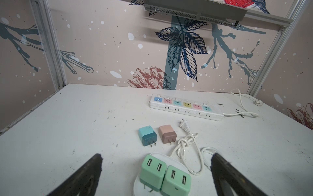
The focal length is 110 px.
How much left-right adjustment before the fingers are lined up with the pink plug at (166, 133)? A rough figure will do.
Right 4 cm.

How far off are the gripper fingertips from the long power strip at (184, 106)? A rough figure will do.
38 cm.

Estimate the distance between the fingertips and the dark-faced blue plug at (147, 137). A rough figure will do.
21 cm.

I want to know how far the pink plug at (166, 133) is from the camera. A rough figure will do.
32 cm.

